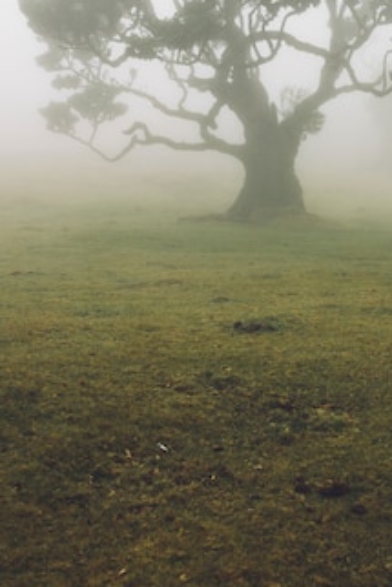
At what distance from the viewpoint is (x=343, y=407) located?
227 inches

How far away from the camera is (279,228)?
1964cm

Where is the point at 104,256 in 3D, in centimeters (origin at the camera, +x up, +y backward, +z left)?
(88, -1507, 202)

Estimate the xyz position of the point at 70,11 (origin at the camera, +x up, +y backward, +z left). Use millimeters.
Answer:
(8758, -19937, 3940)

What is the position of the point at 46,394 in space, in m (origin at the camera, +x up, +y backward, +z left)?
(-0.85, -6.09, 1.29)

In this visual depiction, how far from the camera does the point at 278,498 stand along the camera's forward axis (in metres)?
4.61

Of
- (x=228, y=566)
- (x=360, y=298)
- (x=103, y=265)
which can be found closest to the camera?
(x=228, y=566)

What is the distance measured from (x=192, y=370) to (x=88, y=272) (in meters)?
6.59

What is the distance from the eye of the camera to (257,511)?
449cm

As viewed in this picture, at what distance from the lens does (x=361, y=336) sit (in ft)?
25.0

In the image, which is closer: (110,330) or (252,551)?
(252,551)

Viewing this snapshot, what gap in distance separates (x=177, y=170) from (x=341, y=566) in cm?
4839

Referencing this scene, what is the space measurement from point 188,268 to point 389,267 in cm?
403

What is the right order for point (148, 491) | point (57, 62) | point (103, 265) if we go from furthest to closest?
point (57, 62) > point (103, 265) > point (148, 491)

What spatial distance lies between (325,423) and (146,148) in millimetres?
72319

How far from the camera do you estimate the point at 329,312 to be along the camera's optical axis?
891cm

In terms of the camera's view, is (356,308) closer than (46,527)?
No

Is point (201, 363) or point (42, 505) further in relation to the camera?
point (201, 363)

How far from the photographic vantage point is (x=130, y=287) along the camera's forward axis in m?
11.3

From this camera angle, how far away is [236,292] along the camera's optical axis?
10.6 m

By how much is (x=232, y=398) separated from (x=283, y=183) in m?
17.3

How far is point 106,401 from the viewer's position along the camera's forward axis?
596 centimetres

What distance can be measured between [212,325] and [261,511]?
3.98 metres
